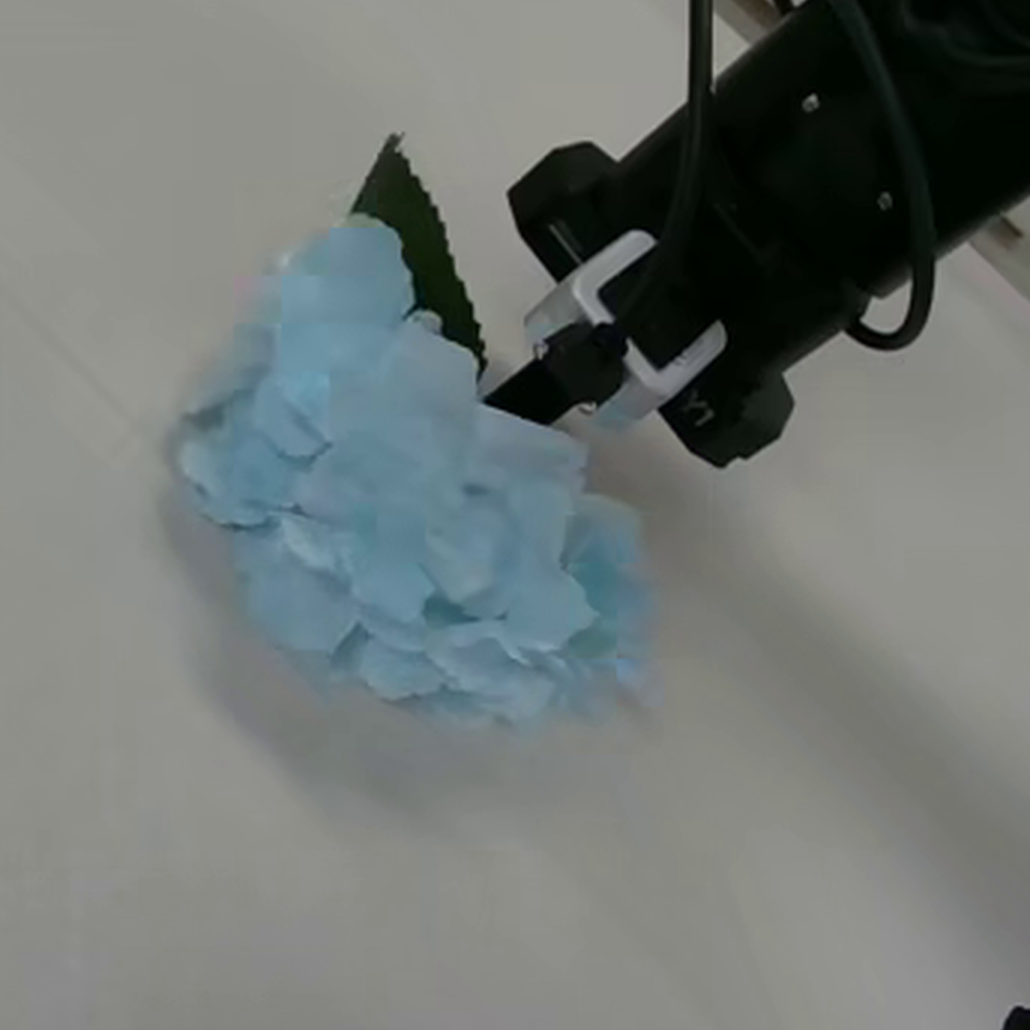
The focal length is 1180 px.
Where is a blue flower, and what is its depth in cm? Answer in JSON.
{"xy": [366, 489], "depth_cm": 33.0}
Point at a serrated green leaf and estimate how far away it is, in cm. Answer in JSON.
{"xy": [390, 190], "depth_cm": 36.4}
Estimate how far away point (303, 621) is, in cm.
35.2
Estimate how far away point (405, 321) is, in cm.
34.5
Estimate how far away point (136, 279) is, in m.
0.402
